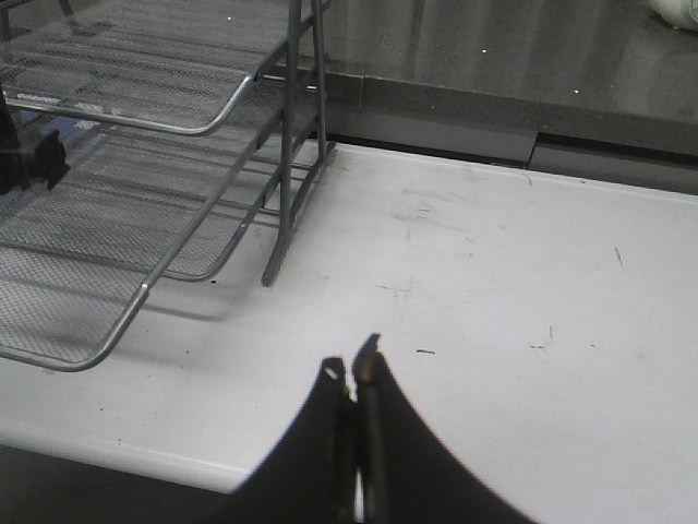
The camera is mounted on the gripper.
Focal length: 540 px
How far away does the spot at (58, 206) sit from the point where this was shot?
0.549 m
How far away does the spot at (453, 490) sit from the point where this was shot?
0.067 m
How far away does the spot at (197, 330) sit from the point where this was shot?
0.443 m
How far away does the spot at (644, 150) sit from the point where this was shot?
0.663 m
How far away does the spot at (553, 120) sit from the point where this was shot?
0.650 m
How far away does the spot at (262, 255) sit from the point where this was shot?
0.526 m
